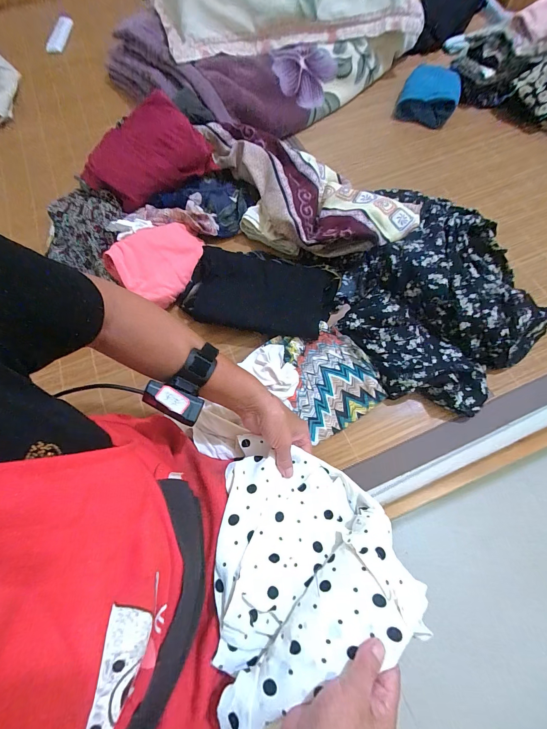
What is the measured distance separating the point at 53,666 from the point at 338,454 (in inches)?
16.00

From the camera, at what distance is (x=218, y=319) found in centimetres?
58.3

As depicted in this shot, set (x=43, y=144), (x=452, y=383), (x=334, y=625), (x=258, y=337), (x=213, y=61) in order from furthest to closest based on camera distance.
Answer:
(x=43, y=144) > (x=213, y=61) > (x=258, y=337) > (x=452, y=383) > (x=334, y=625)

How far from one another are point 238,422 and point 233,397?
0.099 m

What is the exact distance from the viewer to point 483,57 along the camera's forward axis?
2.499ft

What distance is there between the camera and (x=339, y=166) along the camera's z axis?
77.2 cm

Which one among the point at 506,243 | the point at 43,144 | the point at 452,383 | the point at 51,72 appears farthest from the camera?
the point at 51,72

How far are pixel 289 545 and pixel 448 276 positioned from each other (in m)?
0.470

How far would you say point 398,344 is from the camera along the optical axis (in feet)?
1.678

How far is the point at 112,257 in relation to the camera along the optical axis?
57.9cm

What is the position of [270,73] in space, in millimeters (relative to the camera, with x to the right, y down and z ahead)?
(-6, -746, 774)

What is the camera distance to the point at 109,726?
20.4 centimetres

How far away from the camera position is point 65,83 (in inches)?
38.01

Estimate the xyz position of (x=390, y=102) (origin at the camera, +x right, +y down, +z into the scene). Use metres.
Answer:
(0.332, -0.742, 0.857)

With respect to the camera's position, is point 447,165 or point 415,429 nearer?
point 415,429

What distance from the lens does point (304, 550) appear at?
385 mm

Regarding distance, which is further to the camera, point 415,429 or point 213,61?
point 213,61

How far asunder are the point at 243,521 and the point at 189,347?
22.5 cm

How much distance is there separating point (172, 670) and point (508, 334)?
641 mm

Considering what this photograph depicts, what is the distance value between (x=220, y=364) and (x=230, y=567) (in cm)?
23.9

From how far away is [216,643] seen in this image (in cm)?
34.0

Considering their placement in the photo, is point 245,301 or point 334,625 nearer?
point 334,625

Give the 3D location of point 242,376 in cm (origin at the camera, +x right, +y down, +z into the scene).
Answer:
(-4.1, 1.6, 39.7)
